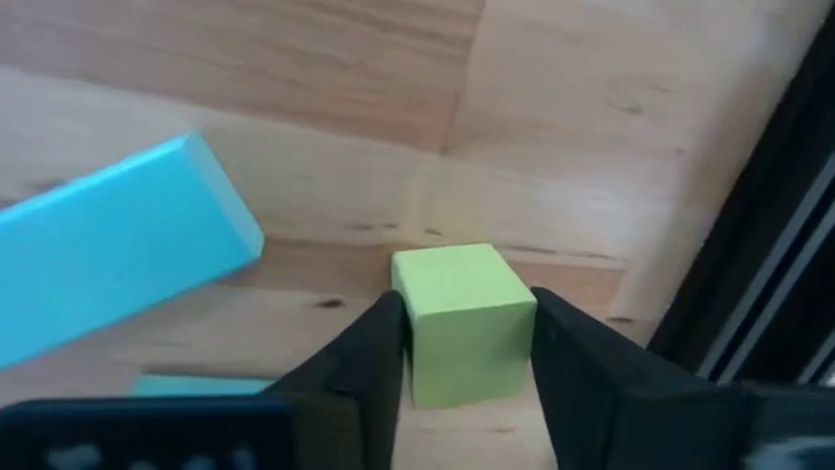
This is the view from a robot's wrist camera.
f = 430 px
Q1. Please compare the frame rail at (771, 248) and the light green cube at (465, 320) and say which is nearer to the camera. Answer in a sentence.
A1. Weighing the frame rail at (771, 248) against the light green cube at (465, 320) for camera distance, the nearer is the light green cube.

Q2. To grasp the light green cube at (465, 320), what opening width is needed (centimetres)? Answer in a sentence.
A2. The real-world width of the light green cube at (465, 320) is close to 2.8 cm.

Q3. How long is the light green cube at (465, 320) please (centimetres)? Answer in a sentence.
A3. The length of the light green cube at (465, 320) is about 4.0 cm.

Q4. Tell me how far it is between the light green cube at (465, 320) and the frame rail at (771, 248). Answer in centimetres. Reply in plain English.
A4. Straight-line distance, the light green cube at (465, 320) to the frame rail at (771, 248): 10.6 cm.

